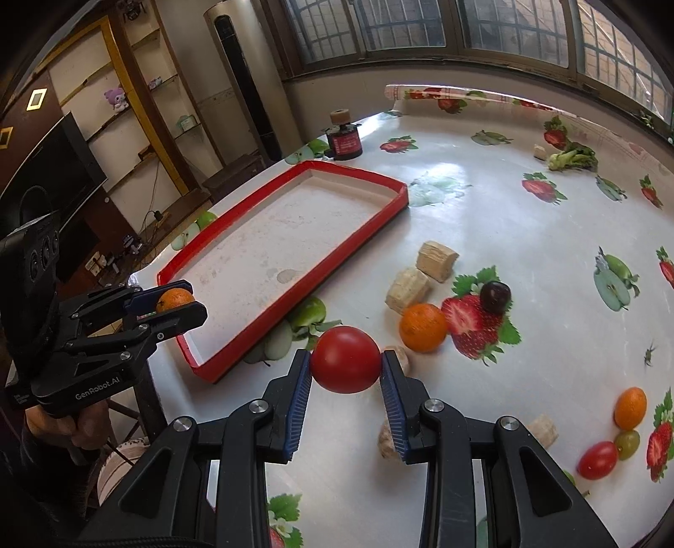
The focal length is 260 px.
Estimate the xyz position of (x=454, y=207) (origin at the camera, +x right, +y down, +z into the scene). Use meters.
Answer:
(0.133, -0.099, 0.281)

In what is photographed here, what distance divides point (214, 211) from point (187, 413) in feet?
1.053

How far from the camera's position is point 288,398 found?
80 mm

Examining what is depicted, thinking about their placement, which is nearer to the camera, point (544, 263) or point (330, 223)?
point (544, 263)

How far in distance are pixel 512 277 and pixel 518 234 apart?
66 mm

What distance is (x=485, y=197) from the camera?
0.280 metres

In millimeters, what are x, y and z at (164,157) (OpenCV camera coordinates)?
(-1353, -1001, 1417)

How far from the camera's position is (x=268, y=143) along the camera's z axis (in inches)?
67.11

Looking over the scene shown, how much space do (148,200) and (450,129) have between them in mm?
2107

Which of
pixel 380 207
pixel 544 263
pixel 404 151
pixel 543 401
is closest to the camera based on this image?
pixel 543 401

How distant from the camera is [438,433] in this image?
62 millimetres

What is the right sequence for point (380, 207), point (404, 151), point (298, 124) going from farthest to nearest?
point (298, 124) > point (404, 151) > point (380, 207)

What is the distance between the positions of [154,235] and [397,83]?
1877 mm

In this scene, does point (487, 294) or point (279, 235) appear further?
point (279, 235)

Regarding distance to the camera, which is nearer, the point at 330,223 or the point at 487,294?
the point at 487,294

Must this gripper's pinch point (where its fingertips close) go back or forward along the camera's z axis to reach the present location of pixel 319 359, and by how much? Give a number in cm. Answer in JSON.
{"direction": "back", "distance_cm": 2.1}

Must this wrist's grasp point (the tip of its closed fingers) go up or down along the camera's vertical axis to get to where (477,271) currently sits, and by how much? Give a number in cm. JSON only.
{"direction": "up", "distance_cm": 5.4}

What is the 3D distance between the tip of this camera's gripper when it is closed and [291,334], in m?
0.109

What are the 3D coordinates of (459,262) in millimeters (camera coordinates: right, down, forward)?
(111, -27, 231)

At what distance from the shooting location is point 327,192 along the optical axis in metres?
0.353

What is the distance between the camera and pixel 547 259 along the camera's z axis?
0.206 m

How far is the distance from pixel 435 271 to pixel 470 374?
0.093m

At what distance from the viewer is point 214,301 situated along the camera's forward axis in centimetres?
27.4

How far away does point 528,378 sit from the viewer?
0.151 meters

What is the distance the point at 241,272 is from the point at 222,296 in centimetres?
3.6

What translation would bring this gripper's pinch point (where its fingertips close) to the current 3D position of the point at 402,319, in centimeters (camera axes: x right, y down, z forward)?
(4.1, -1.5, 5.5)

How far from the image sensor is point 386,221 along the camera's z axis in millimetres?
274
